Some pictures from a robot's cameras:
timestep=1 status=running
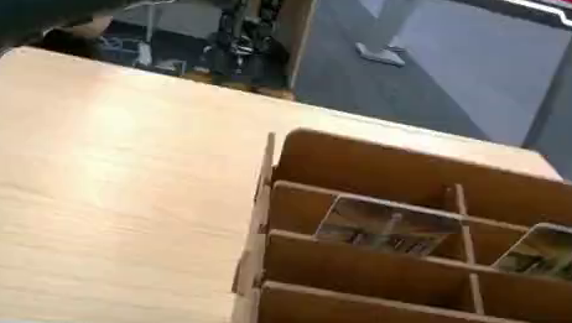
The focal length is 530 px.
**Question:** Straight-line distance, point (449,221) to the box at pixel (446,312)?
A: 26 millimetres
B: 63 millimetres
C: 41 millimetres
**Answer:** C: 41 millimetres

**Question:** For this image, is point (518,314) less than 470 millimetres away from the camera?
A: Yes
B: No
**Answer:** A: Yes

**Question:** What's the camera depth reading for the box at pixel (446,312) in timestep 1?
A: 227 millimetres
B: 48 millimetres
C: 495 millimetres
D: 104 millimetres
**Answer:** A: 227 millimetres

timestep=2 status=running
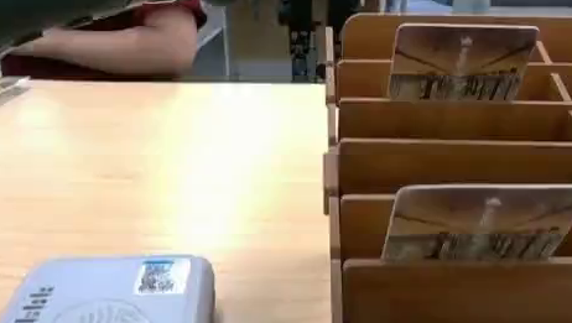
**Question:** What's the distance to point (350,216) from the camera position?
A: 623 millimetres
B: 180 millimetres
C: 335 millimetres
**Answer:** B: 180 millimetres

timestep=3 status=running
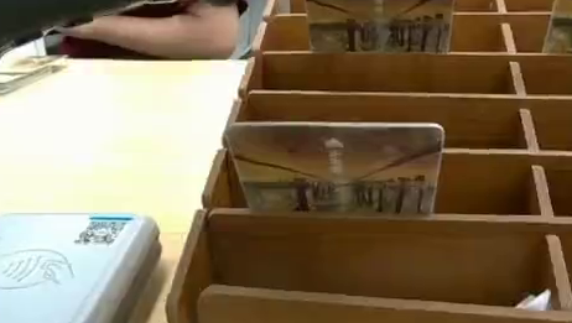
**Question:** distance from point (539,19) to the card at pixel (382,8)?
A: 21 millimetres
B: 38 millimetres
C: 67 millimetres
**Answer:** C: 67 millimetres

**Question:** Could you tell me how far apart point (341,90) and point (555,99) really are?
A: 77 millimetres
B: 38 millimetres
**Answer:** A: 77 millimetres

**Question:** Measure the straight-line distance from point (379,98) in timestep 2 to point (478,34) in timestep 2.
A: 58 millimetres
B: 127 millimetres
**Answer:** A: 58 millimetres

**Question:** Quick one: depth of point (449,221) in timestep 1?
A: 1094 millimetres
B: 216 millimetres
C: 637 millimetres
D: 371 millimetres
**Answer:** B: 216 millimetres

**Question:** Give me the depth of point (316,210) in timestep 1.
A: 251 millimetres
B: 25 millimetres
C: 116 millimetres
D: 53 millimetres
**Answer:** A: 251 millimetres

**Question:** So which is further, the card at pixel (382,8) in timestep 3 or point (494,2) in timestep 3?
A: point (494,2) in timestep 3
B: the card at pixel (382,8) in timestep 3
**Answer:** A: point (494,2) in timestep 3

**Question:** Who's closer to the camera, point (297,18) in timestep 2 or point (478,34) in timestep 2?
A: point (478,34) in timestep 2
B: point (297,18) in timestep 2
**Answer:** A: point (478,34) in timestep 2

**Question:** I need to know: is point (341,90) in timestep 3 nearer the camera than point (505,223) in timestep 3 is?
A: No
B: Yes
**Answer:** A: No

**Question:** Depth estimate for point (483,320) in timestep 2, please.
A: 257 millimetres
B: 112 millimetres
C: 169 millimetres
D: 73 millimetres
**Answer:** C: 169 millimetres

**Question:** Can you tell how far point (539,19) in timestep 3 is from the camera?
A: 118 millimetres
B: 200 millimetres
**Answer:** B: 200 millimetres

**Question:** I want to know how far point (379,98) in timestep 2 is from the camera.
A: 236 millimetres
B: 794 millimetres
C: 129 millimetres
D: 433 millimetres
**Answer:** A: 236 millimetres

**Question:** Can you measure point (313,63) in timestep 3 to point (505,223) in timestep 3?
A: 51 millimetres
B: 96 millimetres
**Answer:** B: 96 millimetres

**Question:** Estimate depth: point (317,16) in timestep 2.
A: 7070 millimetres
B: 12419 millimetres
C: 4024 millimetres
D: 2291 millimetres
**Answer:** D: 2291 millimetres

